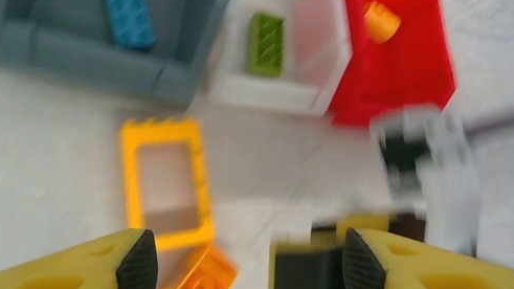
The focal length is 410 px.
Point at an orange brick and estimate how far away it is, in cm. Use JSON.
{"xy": [380, 21], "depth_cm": 47.8}
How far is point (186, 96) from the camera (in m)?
0.327
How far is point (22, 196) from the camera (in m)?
0.303
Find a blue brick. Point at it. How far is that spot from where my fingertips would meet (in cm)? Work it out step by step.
Where the fingertips would meet: at (250, 251), depth ~ 9.3 cm
Blue brick: at (130, 14), depth ~ 36.2 cm
Forward = object depth - fingertip depth = 36.2 - 9.3 = 26.9 cm
Right of the fingertips ~ -10.4 cm
Down from the fingertips ~ -10.7 cm
Total distance = sqrt(forward**2 + right**2 + down**2) = sqrt(26.9**2 + (-10.4)**2 + (-10.7)**2) = 30.8 cm
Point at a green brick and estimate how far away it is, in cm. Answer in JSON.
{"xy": [267, 43], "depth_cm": 41.5}
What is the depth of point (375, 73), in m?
0.484
